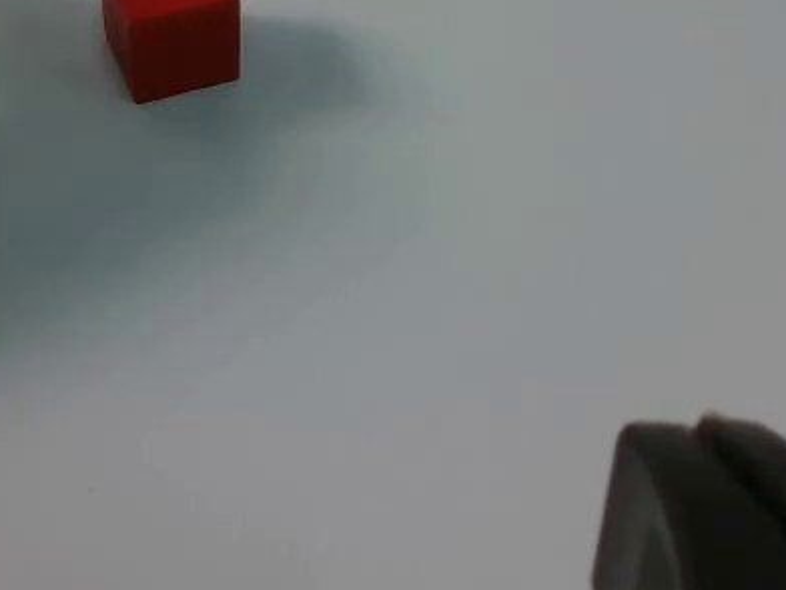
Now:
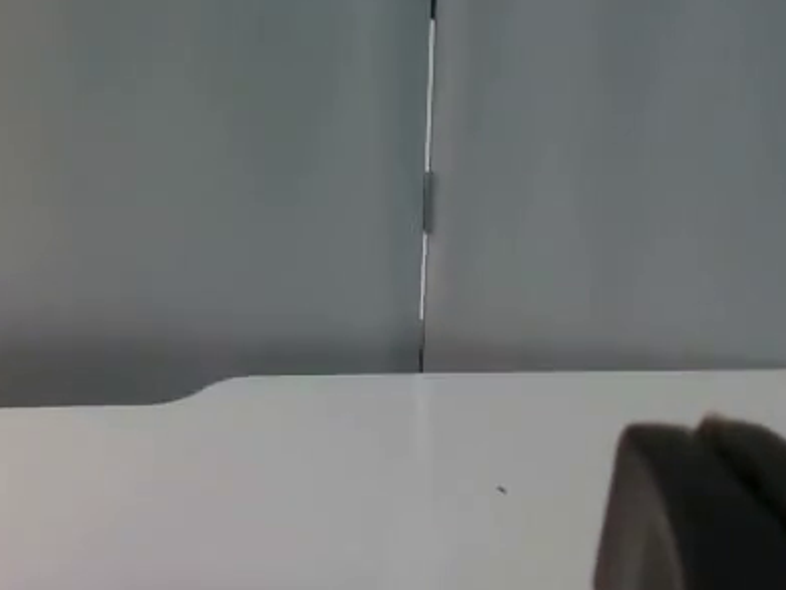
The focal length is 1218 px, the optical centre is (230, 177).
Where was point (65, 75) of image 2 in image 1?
out of view
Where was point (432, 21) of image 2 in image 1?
out of view
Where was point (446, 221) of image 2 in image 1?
out of view
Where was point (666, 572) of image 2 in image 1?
on the gripper
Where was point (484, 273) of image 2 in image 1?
out of view
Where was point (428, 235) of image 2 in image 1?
out of view
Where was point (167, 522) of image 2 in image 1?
out of view
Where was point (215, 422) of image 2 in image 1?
out of view
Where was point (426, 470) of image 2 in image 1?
out of view
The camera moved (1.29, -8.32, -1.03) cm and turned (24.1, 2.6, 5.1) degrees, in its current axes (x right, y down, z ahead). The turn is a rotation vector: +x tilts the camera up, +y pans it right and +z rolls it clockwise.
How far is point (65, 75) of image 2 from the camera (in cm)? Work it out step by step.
Match in image 1: out of view, so can't triangulate
Estimated depth ≈ 75.0 cm
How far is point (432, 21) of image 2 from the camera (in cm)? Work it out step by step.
Match in image 1: out of view, so can't triangulate
Estimated depth ≈ 72.2 cm
